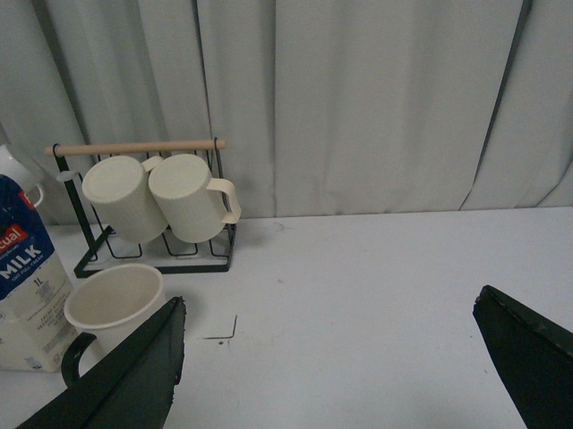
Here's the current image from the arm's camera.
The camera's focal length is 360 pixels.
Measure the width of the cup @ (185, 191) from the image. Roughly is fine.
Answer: 0.09 m
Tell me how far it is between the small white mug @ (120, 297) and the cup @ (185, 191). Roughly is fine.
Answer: 0.14 m
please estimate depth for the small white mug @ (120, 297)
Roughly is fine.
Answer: 0.40 m
